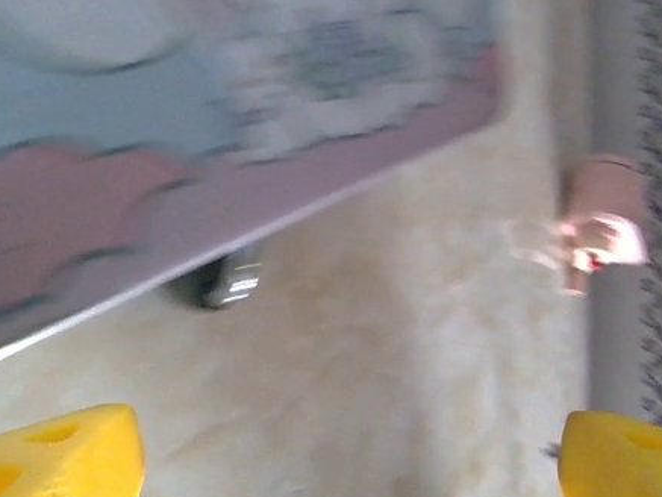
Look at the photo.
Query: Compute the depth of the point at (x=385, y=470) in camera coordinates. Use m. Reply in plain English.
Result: The distance from the camera to the point at (x=385, y=470) is 0.267 metres.
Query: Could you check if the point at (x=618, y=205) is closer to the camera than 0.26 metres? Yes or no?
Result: no
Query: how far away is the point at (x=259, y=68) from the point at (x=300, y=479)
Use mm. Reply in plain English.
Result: The straight-line distance between the point at (x=300, y=479) and the point at (x=259, y=68) is 170 millimetres.
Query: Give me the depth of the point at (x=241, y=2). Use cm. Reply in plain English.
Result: The point at (x=241, y=2) appears at a camera distance of 8.8 centimetres.
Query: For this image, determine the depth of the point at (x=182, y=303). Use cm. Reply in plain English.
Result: Looking through the camera, the point at (x=182, y=303) is about 17.5 centimetres away.
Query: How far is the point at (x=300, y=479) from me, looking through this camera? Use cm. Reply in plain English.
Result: In this image, the depth of the point at (x=300, y=479) is roughly 22.0 centimetres.
